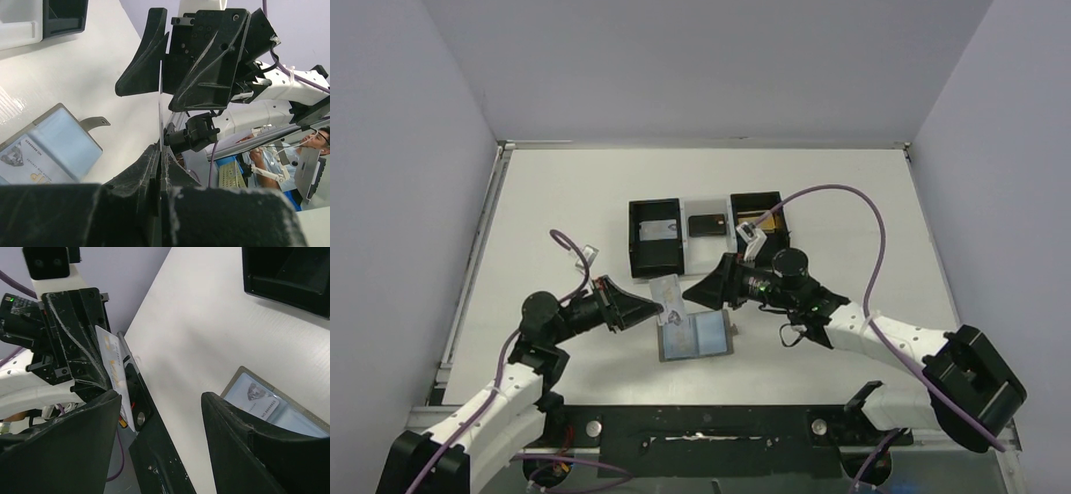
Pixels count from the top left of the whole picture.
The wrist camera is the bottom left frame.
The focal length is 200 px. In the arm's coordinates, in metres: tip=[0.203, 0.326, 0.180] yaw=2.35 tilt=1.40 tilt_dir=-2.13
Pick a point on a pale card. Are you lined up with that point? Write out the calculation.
Pale card: pixel (112, 365)
Going straight down, the gripper lands at: (271, 419)
Gap right in the image ≈ -0.032 m
Gap up in the image ≈ 0.027 m
Image right, in the arm's axes = (cos(yaw), sin(yaw)) = (cos(2.35), sin(2.35)) = (-0.703, 0.711)
Image up, in the arm's axes = (-sin(yaw), cos(yaw)) = (-0.711, -0.703)
Move = gap right × image right + gap up × image up = -0.032 × (-0.703, 0.711) + 0.027 × (-0.711, -0.703) = (0.003, -0.042) m
Goal = tip + move = (0.203, 0.326) + (0.003, -0.042) = (0.206, 0.284) m
Distance to move = √(0.003² + (-0.042)²) = 0.042 m
Lined up (within 0.02 m)? 0.042 ≥ 0.02, so no
